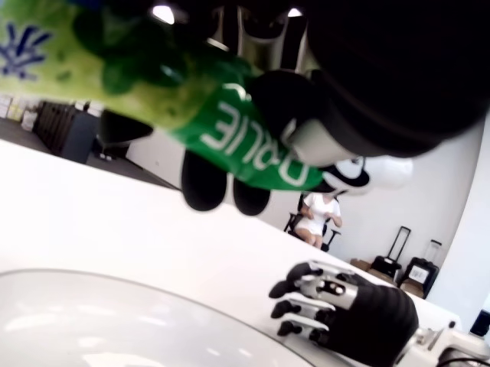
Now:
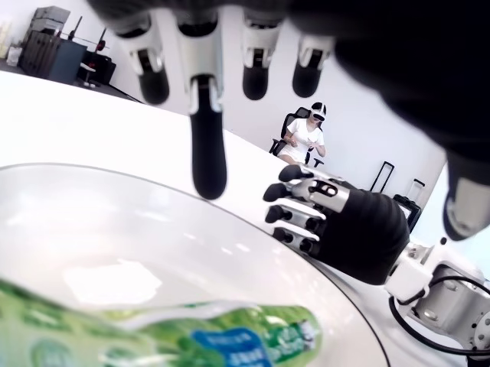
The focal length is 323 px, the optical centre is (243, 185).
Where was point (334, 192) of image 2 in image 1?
[342, 291]
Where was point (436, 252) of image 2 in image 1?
[444, 337]
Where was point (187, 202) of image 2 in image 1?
[190, 309]
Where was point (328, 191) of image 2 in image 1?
[336, 290]
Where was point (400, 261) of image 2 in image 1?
[406, 350]
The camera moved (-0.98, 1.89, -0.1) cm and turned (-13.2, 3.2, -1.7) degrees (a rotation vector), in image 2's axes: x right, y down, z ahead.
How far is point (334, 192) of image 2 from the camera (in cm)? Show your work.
Same point in image 1: (342, 291)
Lens distortion: too large to triangulate
Estimated depth: about 22.4 cm
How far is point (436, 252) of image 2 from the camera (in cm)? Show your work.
Same point in image 1: (444, 337)
Lens distortion: too large to triangulate
Estimated depth: about 18.2 cm
